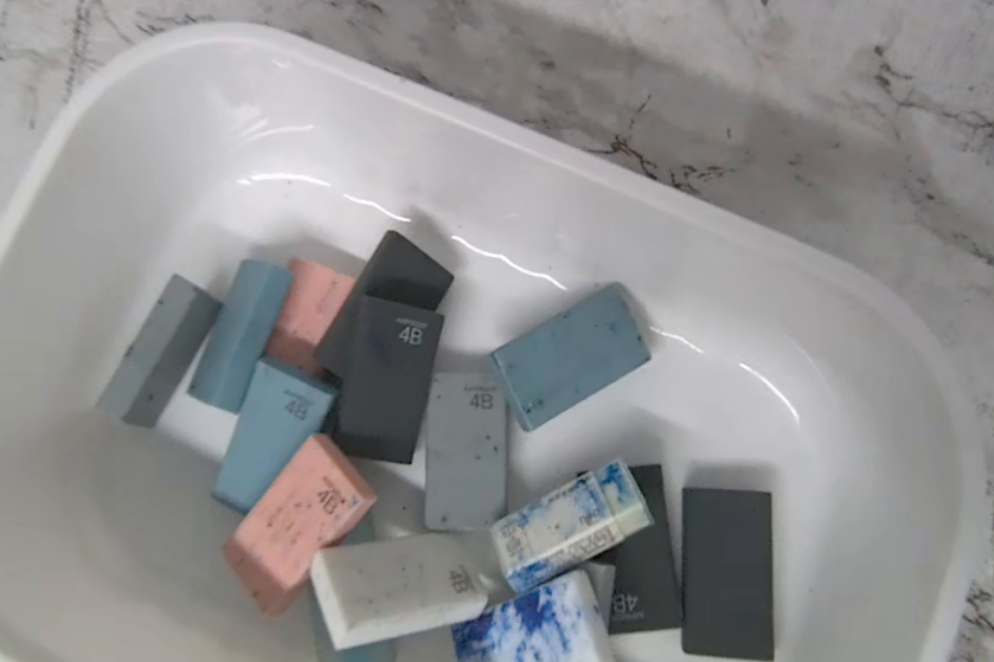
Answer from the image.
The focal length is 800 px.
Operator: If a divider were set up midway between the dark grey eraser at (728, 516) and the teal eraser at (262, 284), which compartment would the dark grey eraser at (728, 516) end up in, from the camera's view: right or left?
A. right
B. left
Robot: A.
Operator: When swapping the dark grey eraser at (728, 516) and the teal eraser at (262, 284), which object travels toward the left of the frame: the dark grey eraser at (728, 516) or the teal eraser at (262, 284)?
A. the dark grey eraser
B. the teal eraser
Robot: A.
